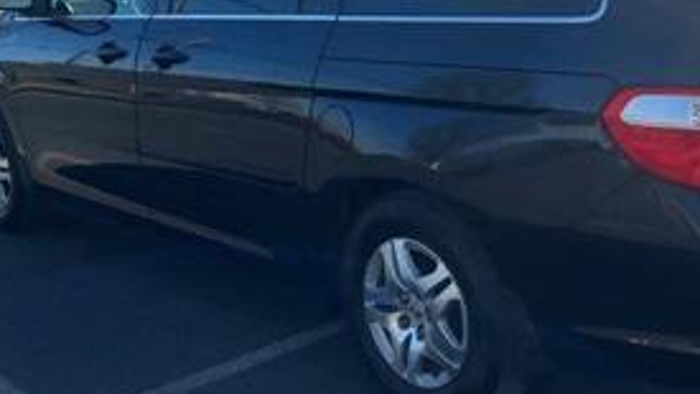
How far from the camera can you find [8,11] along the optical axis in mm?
5284

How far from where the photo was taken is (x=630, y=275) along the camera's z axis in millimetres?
2670

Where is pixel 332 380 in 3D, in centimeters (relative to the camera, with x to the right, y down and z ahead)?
(-6, 65, 372)

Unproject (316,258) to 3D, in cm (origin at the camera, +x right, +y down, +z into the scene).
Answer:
(-11, 22, 371)

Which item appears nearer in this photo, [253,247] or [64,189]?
[253,247]

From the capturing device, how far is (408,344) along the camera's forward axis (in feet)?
11.2

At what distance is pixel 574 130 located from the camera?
2679 mm

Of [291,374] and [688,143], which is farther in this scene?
[291,374]

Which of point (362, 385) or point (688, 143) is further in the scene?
point (362, 385)

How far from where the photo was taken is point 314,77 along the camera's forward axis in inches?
136

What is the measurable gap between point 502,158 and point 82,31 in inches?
101

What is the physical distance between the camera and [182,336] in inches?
166

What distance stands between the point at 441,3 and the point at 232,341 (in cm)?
172

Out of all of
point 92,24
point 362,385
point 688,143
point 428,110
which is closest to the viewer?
point 688,143

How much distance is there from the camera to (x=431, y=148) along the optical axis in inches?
120

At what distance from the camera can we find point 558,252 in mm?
2808

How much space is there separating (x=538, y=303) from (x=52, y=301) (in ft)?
8.36

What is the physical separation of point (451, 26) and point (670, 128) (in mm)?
807

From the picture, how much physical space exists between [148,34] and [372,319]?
162 centimetres

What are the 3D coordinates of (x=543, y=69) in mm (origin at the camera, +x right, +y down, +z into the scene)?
(534, -351, 2739)

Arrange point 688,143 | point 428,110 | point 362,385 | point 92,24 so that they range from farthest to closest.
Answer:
1. point 92,24
2. point 362,385
3. point 428,110
4. point 688,143

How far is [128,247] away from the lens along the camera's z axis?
538 cm

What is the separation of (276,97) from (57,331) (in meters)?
1.47
